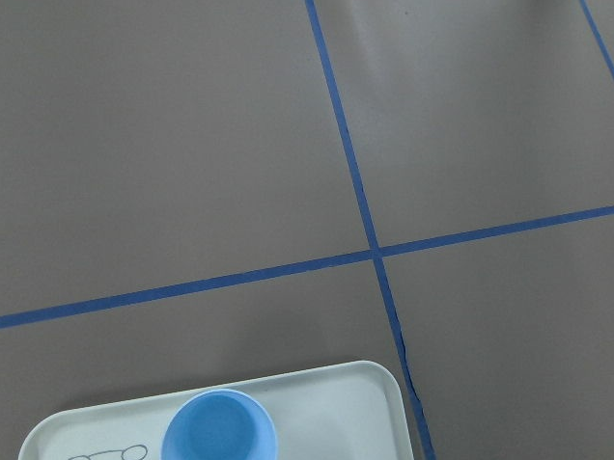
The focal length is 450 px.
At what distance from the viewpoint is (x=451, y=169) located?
495mm

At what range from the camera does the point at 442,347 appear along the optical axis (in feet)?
1.425

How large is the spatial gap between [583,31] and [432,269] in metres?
0.418

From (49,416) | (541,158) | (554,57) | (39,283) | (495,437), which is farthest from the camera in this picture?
(554,57)

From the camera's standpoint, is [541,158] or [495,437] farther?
[541,158]

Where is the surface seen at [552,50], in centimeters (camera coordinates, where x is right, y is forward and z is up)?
(31.7, 57.9, 23.2)

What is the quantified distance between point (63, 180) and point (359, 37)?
0.353 meters

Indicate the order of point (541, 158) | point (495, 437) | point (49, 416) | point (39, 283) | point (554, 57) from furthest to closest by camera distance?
point (554, 57)
point (541, 158)
point (495, 437)
point (39, 283)
point (49, 416)

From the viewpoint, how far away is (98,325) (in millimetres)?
378

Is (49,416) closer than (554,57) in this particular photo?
Yes

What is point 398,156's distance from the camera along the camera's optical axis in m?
0.486

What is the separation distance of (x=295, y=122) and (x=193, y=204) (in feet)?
0.455

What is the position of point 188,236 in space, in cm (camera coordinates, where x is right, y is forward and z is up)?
(-10.9, 41.5, -0.6)

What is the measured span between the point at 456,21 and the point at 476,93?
0.333ft

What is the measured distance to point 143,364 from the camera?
37.7cm

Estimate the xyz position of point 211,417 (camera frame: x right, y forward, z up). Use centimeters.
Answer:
(-7.6, 35.8, -15.0)

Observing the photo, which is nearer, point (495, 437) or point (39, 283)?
point (39, 283)

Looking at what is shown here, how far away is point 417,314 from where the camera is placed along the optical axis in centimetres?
43.9

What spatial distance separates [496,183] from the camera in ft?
1.646

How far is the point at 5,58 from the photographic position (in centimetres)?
42.8

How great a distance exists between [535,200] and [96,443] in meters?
0.494

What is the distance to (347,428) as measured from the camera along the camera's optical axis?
0.394 metres

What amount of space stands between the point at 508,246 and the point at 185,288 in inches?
13.22
